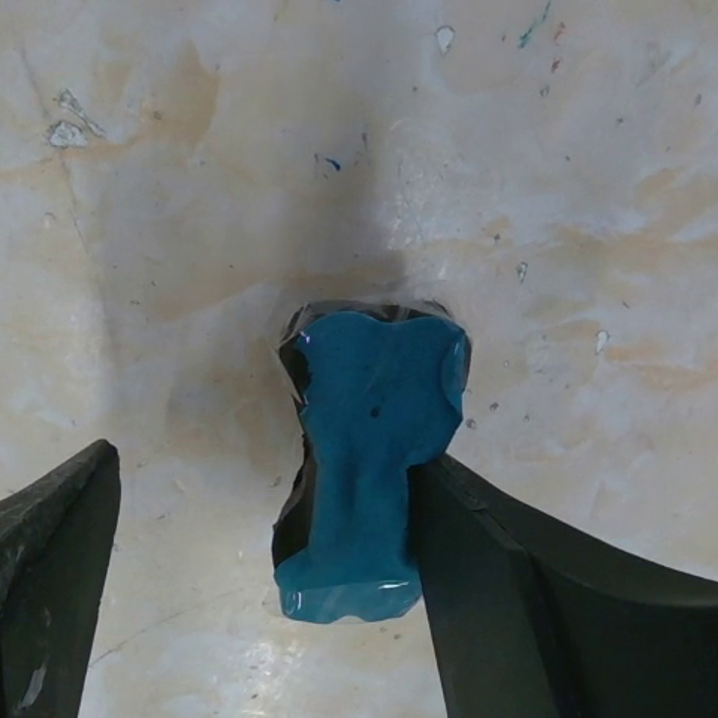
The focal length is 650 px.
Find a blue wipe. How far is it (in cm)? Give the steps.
Pixel: (380, 415)
Edges: (360, 617), (383, 321)
Apparent size = sqrt((383 - 360)^2 + (617 - 321)^2) = 297 px
Actual size: about 6.6 cm
Depth = focal length * actual size / apparent size = 650 * 6.6 / 297 = 14.4 cm
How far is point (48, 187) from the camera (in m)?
0.146
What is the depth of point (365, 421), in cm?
13.4
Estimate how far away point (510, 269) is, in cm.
15.9
